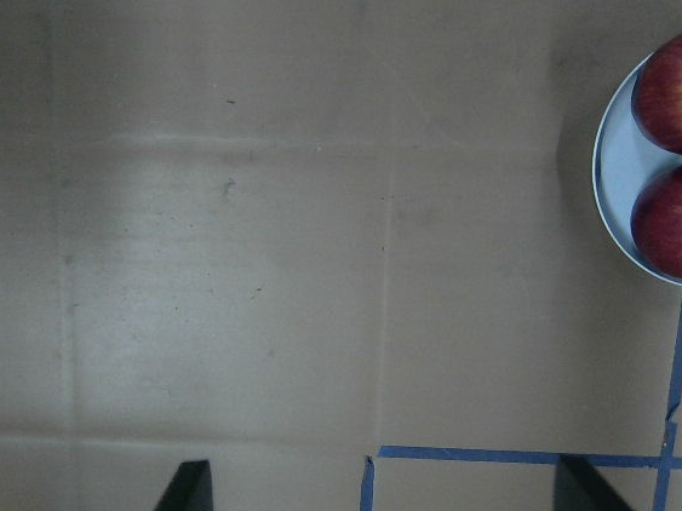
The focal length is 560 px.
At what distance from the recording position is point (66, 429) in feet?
1.468

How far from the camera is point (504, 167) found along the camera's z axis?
41.6 centimetres

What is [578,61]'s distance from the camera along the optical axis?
1.331 ft

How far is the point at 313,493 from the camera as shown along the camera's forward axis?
0.450 m

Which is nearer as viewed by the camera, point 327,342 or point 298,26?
point 298,26

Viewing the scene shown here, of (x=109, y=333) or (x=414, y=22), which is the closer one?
(x=414, y=22)

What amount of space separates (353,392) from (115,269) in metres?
0.206

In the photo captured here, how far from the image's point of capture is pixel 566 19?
0.402 meters

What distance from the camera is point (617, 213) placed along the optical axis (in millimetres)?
402

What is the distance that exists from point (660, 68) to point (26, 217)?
1.486 feet

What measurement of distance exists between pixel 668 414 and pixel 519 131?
0.820 ft

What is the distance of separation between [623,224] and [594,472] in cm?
31.2

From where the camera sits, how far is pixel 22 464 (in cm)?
45.2

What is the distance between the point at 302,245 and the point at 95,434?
22.7 cm

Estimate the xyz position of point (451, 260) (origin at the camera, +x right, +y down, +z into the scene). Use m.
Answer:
(0.083, 0.004, 0.425)

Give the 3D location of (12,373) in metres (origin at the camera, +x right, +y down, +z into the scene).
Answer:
(-0.261, 0.094, 0.443)

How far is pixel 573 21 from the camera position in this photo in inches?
15.84

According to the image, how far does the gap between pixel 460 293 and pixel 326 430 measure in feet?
0.495

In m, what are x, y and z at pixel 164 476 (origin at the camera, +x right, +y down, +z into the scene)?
(-0.143, 0.179, 0.450)

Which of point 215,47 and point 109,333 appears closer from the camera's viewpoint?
point 215,47

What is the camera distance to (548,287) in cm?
42.6
